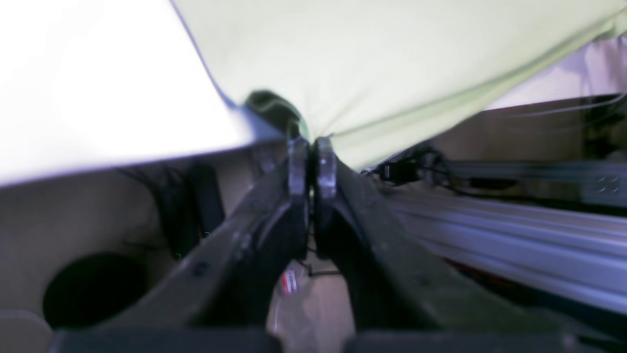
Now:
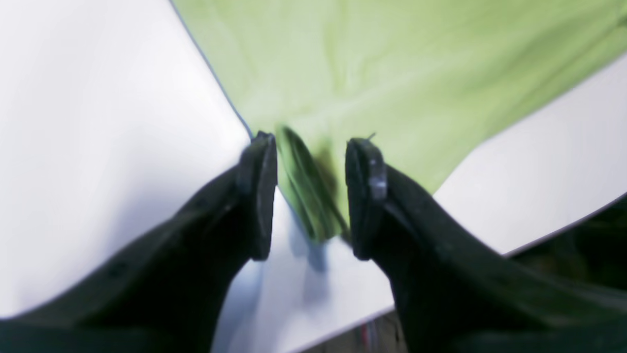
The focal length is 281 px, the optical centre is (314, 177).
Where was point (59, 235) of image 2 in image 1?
out of view
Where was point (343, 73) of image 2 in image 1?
out of view
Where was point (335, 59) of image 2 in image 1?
out of view
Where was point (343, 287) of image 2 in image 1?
[223, 107]
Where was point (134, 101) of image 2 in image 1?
out of view
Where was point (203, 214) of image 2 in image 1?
on the gripper
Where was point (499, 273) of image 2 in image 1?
on the gripper
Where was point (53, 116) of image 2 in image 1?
out of view
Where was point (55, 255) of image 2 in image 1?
out of view
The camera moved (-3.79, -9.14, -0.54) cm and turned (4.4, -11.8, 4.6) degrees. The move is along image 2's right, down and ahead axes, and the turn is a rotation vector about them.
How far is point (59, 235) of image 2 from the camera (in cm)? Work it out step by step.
In image 1: out of view, so can't triangulate
Depth ≈ 13.5 cm
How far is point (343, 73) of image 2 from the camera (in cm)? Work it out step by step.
In image 1: out of view, so can't triangulate
Depth ≈ 16.1 cm
